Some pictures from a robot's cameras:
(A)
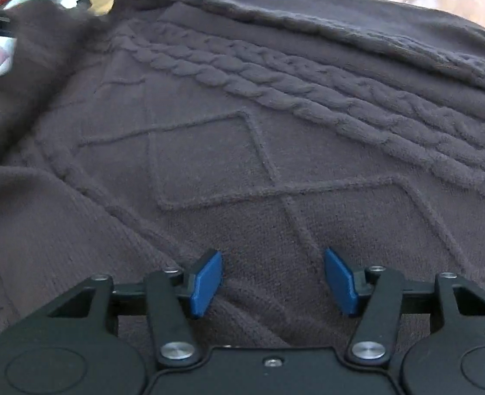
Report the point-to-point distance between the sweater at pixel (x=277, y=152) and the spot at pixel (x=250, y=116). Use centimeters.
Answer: 3.8 centimetres
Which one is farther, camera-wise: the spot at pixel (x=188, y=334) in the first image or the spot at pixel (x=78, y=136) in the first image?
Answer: the spot at pixel (x=78, y=136) in the first image
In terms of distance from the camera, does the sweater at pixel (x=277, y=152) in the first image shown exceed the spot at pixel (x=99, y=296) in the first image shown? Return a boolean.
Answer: true
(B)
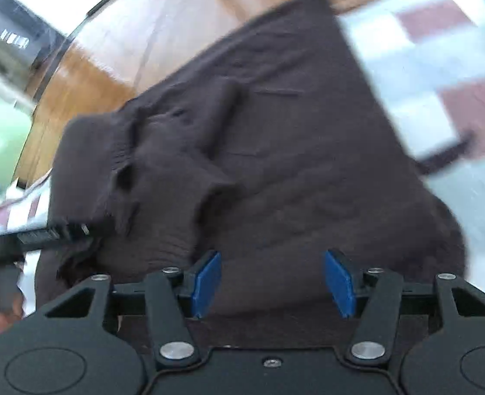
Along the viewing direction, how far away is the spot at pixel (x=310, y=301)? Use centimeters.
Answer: 19.2 centimetres
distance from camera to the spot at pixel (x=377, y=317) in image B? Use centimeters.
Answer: 6.8 centimetres
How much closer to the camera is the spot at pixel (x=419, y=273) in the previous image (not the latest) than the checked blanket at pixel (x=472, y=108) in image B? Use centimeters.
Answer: 5.9 centimetres
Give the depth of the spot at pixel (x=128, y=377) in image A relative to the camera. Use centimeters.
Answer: 5.0 centimetres
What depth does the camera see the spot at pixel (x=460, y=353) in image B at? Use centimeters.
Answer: 4.9 centimetres
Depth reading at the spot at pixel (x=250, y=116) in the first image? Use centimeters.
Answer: 22.0 centimetres
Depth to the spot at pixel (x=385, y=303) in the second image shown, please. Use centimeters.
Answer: 7.3 centimetres
